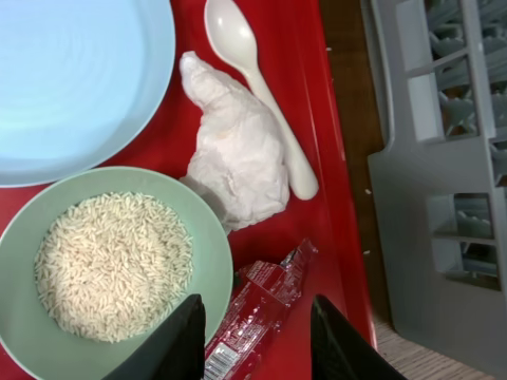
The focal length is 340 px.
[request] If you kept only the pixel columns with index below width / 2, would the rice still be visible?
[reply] yes
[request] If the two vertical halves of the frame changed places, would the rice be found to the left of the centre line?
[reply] no
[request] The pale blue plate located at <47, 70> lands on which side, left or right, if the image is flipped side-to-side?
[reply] right
